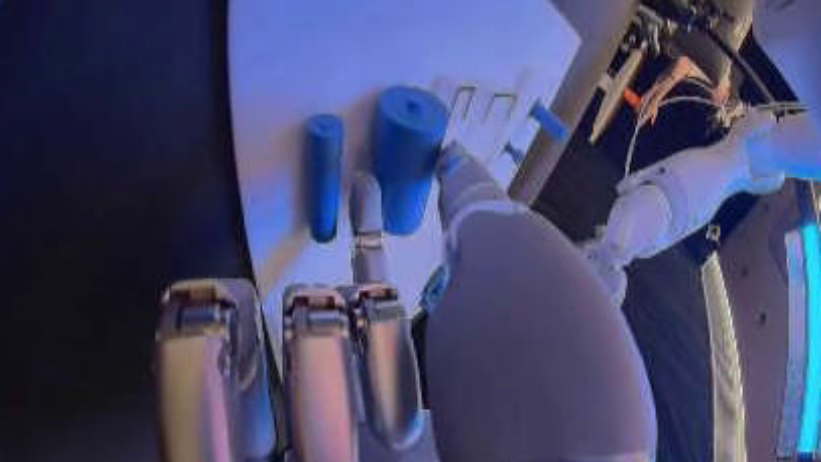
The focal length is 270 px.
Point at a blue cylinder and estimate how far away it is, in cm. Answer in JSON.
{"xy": [323, 132], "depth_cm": 9.5}
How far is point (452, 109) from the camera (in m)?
0.15
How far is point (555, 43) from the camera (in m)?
0.23
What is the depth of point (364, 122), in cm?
12.5
